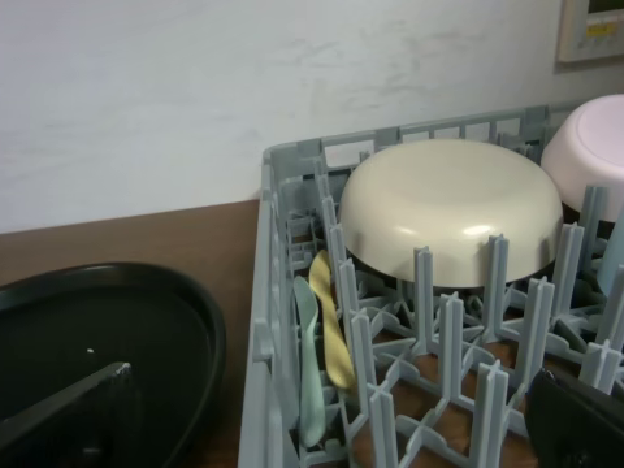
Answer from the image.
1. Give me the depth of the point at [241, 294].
16.8 inches
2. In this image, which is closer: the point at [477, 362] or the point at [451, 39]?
The point at [477, 362]
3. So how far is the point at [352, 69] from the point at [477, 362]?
16.0 inches
